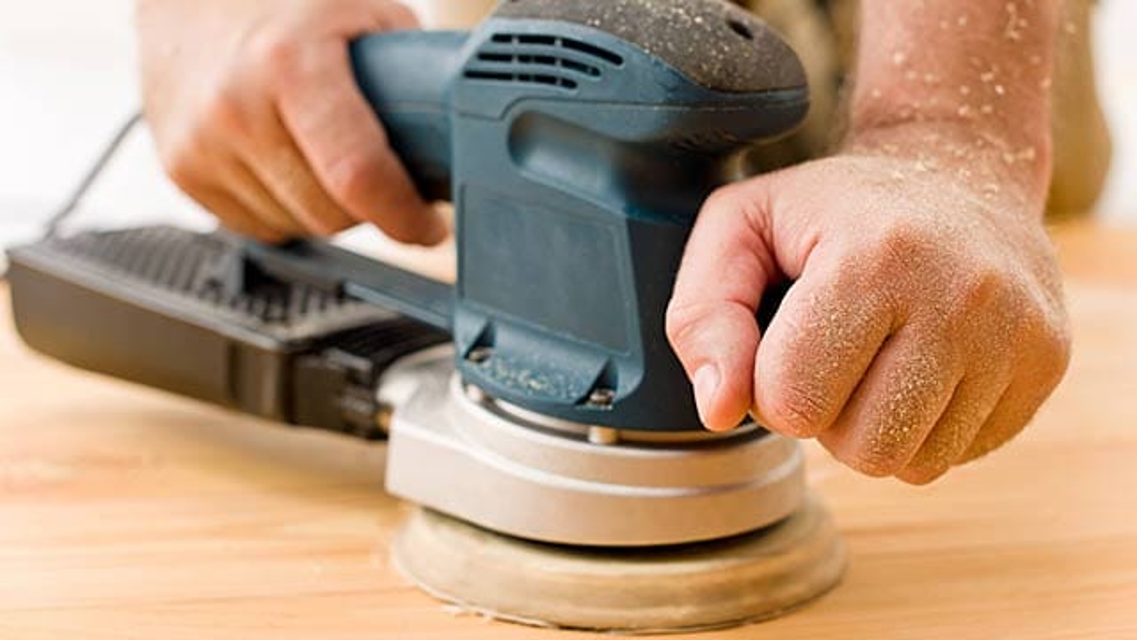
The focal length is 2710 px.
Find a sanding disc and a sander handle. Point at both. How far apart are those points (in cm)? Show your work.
Sanding disc: at (624, 576), depth ≈ 74.7 cm
Sander handle: at (413, 98), depth ≈ 81.6 cm
Difference across the image ≈ 15.1 cm
Depth difference = 81.6 - 74.7 = 6.9 cm
Straight-line distance = √(difference across the image² + depth difference²) = √(15.1² + 6.9²) = 16.6 cm
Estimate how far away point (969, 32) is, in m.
0.766
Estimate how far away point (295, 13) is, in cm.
83.9
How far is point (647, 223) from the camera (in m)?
0.729
